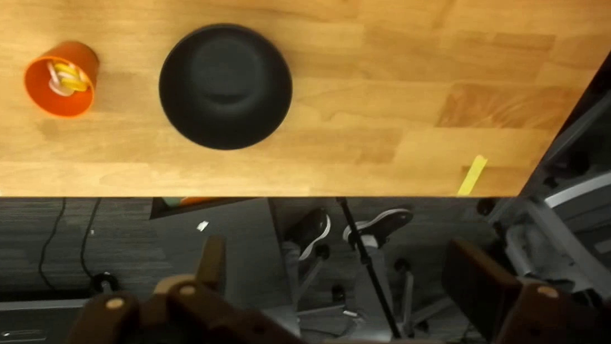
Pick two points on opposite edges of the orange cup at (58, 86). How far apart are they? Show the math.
Actual size ~ 9.1 cm
Endpoints: (54, 114), (66, 41)
Size in pixels = sqrt((66 - 54)**2 + (114 - 41)**2) = 74 px
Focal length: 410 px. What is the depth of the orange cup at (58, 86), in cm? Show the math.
Depth = focal length * actual size / size in pixels = 410 * 9.1 / 74 = 50.4 cm
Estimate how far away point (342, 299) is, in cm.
214.1
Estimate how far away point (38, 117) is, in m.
0.594
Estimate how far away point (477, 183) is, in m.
0.751
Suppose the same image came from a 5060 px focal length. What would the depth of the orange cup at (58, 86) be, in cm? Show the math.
Depth = focal length * actual size / size in pixels = 5060 * 9.1 / 74 = 622.2 cm
